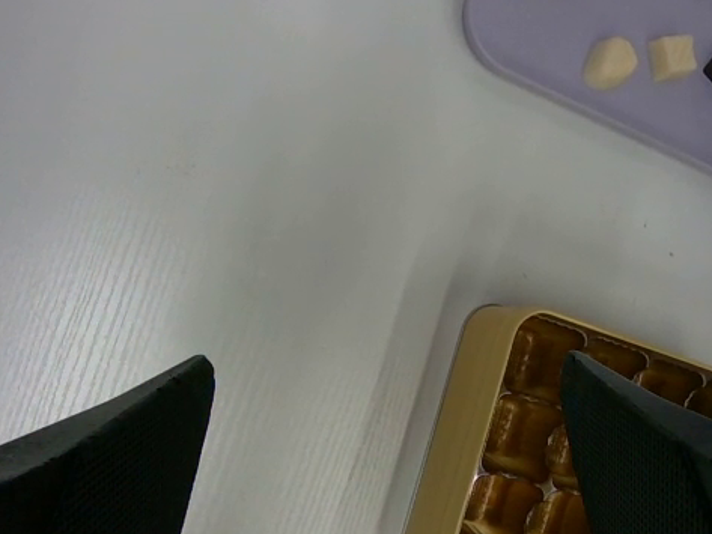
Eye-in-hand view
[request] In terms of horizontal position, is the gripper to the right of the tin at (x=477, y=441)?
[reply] no
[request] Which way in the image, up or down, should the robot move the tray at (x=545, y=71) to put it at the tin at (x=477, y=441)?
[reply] down
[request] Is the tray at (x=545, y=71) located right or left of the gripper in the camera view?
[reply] right
